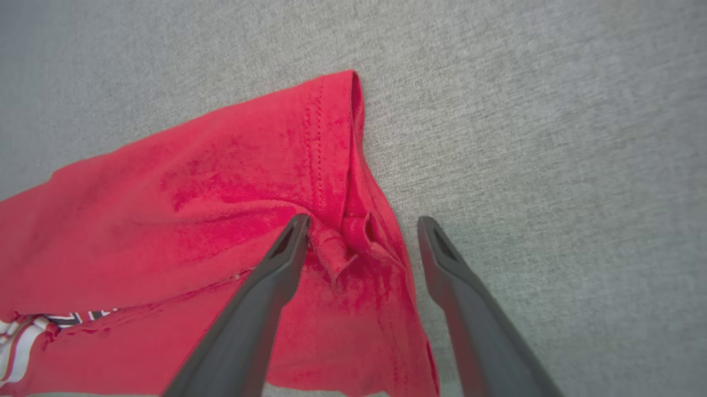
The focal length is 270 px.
What's the distance to pixel (216, 135) from the camera position in metres? Digits only. 0.13
From where this photo was taken, how far away is pixel (587, 18) in metres? Digits only. 0.09
How far is pixel (180, 107) from me, looking through this camera in metres? Digits only. 0.15
Depth of pixel (226, 103) from the viewer in metres? Digits only. 0.14
Find the distance between pixel (587, 18) and pixel (226, 103). (in metres) Digits only. 0.16
What's the distance to pixel (256, 21) from the camera position in metres? Digits only. 0.13
Pixel (621, 240) closer than 0.04 meters to the lens? (yes/no) No
